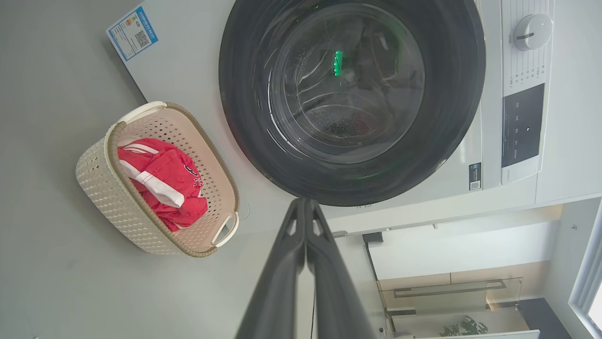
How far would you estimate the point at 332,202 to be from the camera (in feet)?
1.689

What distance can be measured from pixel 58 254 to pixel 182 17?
0.468 m

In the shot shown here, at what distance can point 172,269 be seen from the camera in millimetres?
561

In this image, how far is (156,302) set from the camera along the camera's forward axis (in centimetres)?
50.4

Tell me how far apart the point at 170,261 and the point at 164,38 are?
496 mm

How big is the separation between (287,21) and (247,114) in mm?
186

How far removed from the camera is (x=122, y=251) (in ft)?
1.456

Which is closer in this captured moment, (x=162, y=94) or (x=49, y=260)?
(x=49, y=260)

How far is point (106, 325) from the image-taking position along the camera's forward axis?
397 mm

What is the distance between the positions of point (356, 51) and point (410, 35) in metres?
0.099

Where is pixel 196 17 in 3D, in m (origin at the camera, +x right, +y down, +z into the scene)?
(-0.205, -0.312, 0.429)

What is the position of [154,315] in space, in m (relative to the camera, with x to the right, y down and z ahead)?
(-0.329, 0.301, 0.494)

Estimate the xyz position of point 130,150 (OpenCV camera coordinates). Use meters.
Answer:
(-0.302, -0.051, 0.392)

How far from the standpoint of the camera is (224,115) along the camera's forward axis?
50.1 cm

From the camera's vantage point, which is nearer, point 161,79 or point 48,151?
point 48,151

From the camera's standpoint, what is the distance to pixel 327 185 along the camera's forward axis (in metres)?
0.526

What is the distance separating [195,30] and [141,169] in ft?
0.943

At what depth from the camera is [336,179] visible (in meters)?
0.524

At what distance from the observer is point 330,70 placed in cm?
47.9

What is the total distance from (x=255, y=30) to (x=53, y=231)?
0.472 meters
